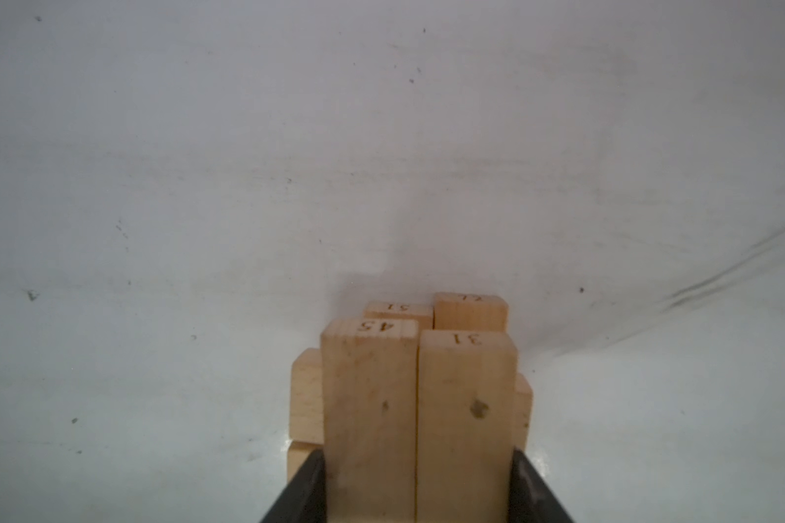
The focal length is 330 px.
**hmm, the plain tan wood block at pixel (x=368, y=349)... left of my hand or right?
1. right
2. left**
2. left

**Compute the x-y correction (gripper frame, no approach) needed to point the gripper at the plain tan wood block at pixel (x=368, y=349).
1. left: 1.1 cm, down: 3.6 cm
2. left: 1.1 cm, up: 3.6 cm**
2. left: 1.1 cm, up: 3.6 cm

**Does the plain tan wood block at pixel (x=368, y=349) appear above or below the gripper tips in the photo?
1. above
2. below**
1. above

